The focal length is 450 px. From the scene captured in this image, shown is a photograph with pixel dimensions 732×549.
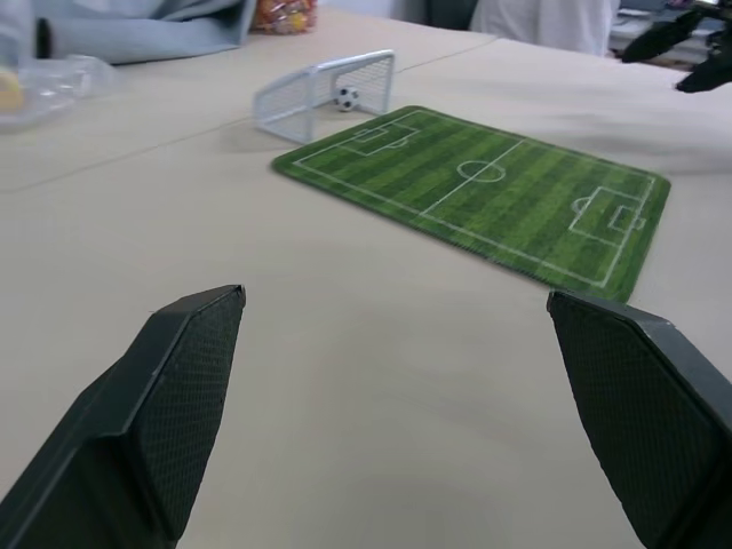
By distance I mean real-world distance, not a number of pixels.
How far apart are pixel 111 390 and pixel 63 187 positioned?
0.840 ft

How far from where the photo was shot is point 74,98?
0.38 m

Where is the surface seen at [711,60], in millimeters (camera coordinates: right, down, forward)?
(278, -175, 357)

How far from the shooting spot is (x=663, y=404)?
6.4cm

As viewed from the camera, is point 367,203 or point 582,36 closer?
point 367,203

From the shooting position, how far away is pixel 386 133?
35.9 cm

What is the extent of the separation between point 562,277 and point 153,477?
0.677ft

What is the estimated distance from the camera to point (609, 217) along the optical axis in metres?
0.27

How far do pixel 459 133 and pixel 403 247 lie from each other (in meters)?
0.18

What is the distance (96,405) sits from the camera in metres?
0.06

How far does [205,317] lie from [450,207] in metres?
0.21

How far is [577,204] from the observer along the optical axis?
285mm

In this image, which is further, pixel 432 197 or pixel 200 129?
pixel 200 129

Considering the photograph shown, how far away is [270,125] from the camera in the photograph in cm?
35.2

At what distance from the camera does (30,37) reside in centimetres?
35.0

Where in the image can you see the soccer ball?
[345, 96]

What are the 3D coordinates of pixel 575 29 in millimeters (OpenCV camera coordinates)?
(436, -514, 921)

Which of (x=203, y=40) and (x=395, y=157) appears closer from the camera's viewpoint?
(x=395, y=157)
